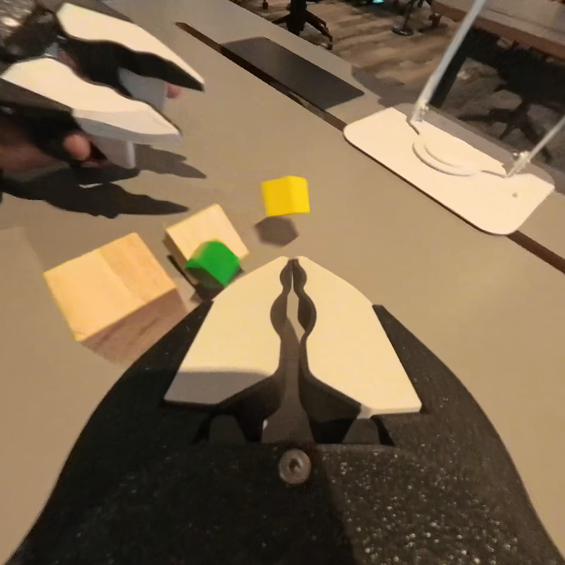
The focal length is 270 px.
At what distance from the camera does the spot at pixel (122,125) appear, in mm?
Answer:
It's roughly 167 mm from the lens.
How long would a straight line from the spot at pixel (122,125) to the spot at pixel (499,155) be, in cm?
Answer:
41 cm
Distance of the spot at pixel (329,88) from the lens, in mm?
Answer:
Close to 404 mm.
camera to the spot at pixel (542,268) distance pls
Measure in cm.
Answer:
Depth: 24 cm.
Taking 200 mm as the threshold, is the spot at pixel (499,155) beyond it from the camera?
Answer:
Yes
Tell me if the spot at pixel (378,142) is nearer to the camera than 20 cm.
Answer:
No
